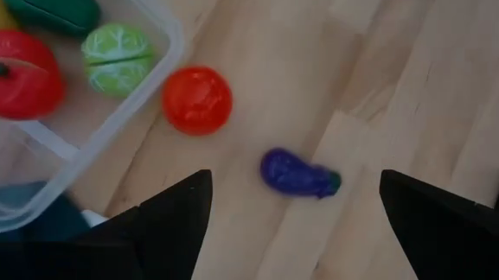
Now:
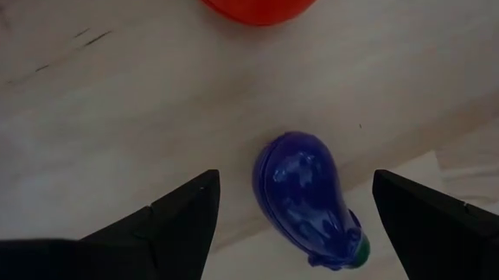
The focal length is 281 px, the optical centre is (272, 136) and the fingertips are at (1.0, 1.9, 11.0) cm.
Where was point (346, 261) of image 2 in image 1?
[331, 187]
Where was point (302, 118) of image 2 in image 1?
[267, 143]
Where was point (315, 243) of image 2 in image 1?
[310, 189]
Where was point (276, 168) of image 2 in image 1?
[269, 170]
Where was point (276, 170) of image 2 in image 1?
[270, 171]
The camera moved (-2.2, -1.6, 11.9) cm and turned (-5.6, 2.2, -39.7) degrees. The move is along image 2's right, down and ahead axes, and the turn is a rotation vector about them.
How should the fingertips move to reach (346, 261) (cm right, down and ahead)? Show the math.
Same point in image 1: (331, 187)
Lens distortion: small
With the camera's turn undone = (331, 187) rotated by (5.6, -2.2, 39.7) degrees = (284, 183)
Parallax in y = 183 − 261 = -78 px
Pixels from centre = 183 − 136 = 47 px
Depth = (focal length × move down − pixels from centre × move ahead) ÷ parallax = (281 × (-1.6) − 47 × 11.9) ÷ (-78) = (-449.6 − 559.3) ÷ (-78) = -1008.9 ÷ (-78) = 12.9 cm
Right of the camera = (x − centre x) × depth ÷ focal length = (346 − 272) × 12.9 ÷ 281 = 3.4 cm
Down from the camera = (y − centre y) × depth ÷ focal length = (261 − 136) × 12.9 ÷ 281 = 5.7 cm
Offset = (right, down, depth) − fingertips = (3.4, 5.7, 12.9) − (1.0, 1.9, 11.0) = (2.4, 3.8, 1.9) cm
Would closing now pinch that exact spot? no
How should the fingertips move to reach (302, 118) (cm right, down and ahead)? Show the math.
Same point in image 1: (267, 143)
Lens distortion: small
With the camera's turn undone = (267, 143) rotated by (5.6, -2.2, 39.7) degrees = (263, 109)
Parallax in x = 263 − 302 = -39 px
Pixels from centre = 263 − 272 = -9 px
Depth = (focal length × move right − pixels from centre × move ahead) ÷ parallax = (281 × (-2.2) − (-9) × 11.9) ÷ (-39) = (-618.2 − (-107.1)) ÷ (-39) = -511.1 ÷ (-39) = 13.1 cm
Right of the camera = (x − centre x) × depth ÷ focal length = (302 − 272) × 13.1 ÷ 281 = 1.4 cm
Down from the camera = (y − centre y) × depth ÷ focal length = (118 − 136) × 13.1 ÷ 281 = -0.8 cm
Offset = (right, down, depth) − fingertips = (1.4, -0.8, 13.1) − (1.0, 1.9, 11.0) = (0.4, -2.7, 2.1) cm
Would closing now pinch that exact spot? no
